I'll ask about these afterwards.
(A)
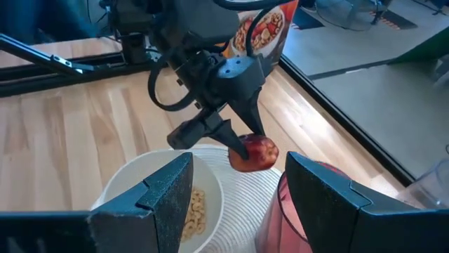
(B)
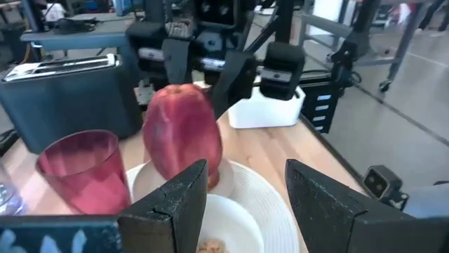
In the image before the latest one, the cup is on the right.
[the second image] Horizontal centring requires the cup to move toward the right.
